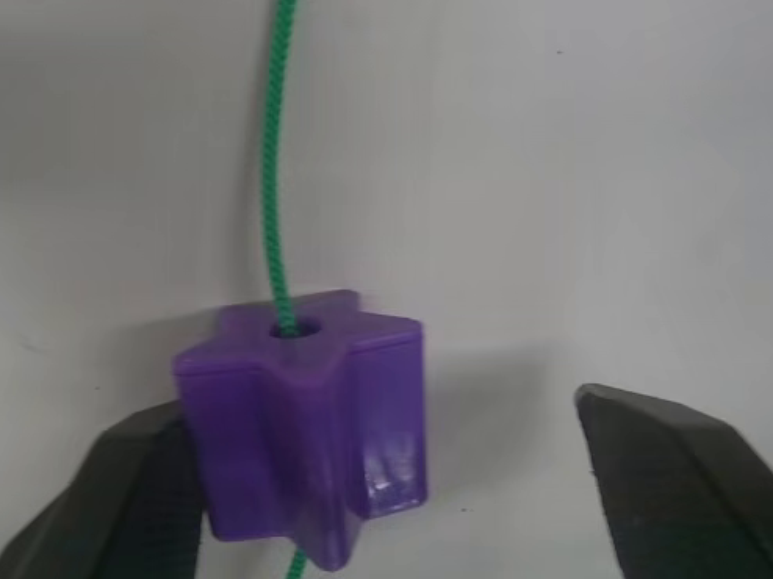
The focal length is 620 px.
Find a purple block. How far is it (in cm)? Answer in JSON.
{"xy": [307, 424], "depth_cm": 7.7}
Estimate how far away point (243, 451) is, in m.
0.085
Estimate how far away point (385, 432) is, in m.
0.087
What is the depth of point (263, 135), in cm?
8.4
